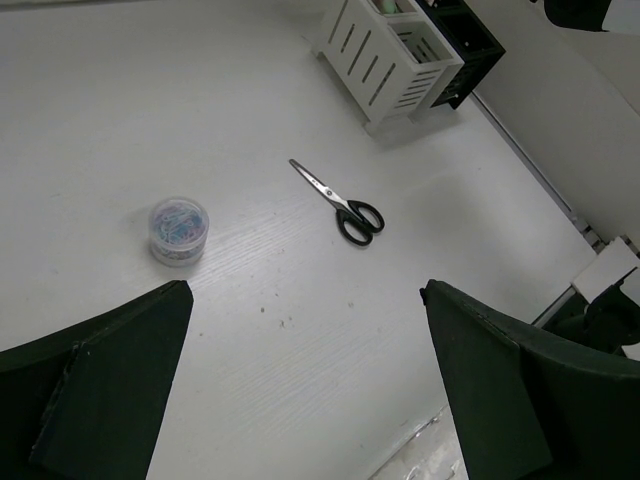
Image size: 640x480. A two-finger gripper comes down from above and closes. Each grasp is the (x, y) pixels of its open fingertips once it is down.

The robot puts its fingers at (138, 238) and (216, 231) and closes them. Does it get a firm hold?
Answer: Yes

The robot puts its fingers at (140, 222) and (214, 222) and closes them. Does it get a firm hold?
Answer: Yes

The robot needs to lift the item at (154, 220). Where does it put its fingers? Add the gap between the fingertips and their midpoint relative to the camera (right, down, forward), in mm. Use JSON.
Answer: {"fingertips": [[139, 233], [215, 236]], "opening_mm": 78, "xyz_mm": [-155, -11, 420]}

